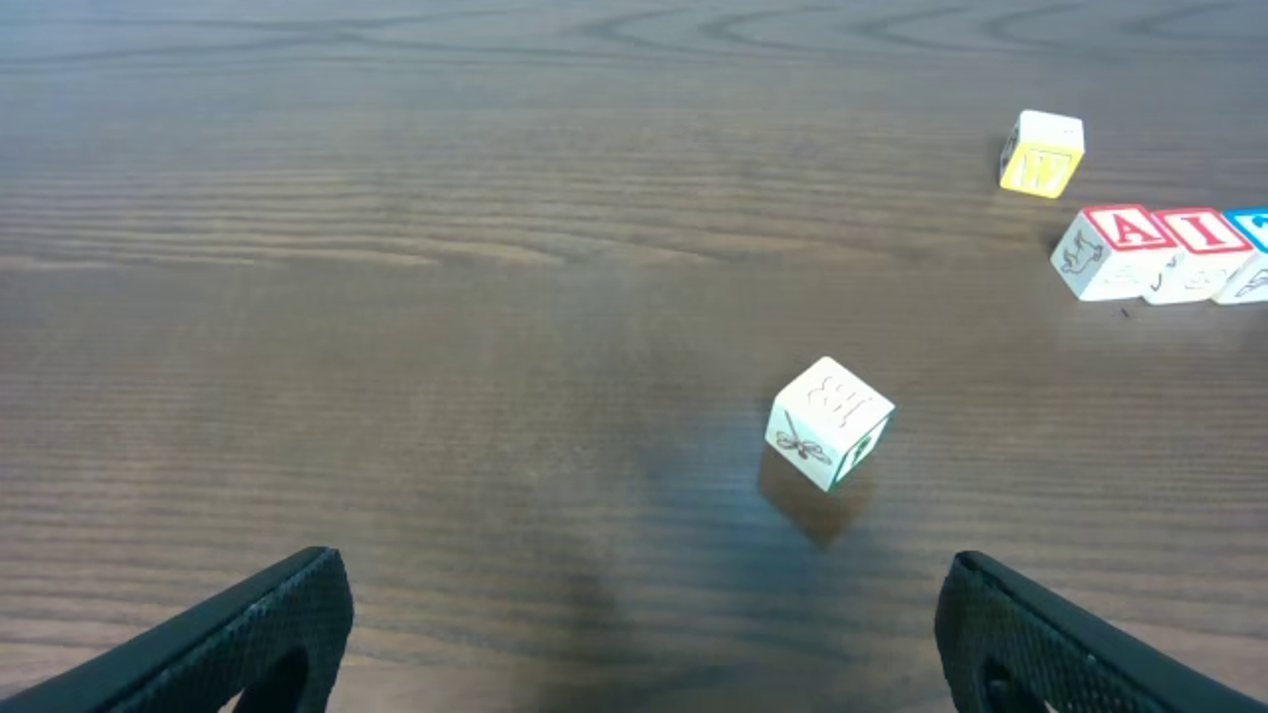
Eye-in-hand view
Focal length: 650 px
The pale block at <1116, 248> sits 27.0 centimetres from the camera.
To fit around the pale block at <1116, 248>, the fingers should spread 4.2 centimetres.
